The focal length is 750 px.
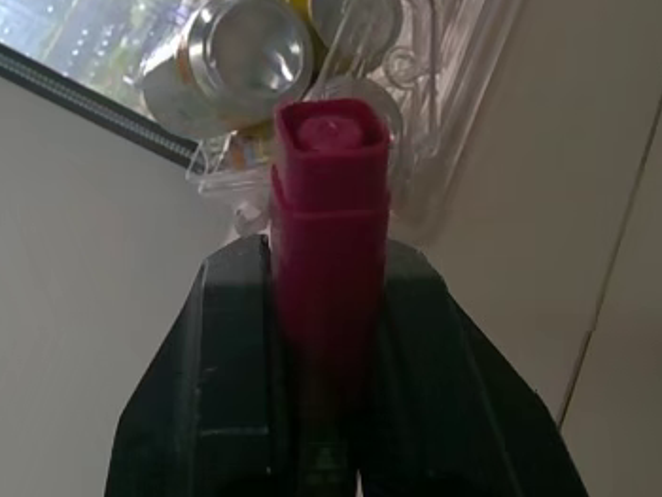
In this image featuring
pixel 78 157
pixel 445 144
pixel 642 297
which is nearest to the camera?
pixel 642 297

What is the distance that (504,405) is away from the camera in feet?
0.225

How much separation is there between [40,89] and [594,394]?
0.516 m

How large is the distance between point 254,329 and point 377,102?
0.880 feet

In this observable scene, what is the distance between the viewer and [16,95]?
593 mm

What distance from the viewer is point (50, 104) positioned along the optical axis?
1.994ft

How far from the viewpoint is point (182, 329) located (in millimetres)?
72

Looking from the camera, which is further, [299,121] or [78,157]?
[78,157]

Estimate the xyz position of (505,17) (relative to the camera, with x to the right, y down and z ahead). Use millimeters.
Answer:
(82, -110, 359)

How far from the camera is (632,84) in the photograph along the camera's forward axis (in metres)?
0.277

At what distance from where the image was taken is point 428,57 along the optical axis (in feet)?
1.127

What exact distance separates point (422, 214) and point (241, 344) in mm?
294

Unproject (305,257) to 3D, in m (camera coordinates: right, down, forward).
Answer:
(-0.002, 0.001, 0.069)

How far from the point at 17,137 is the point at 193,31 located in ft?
1.091

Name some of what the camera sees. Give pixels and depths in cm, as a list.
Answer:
- magenta-pink pen (333, 169): 6.5 cm

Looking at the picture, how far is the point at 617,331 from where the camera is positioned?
0.240m

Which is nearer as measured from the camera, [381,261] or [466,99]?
[381,261]

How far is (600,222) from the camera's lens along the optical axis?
0.264 m
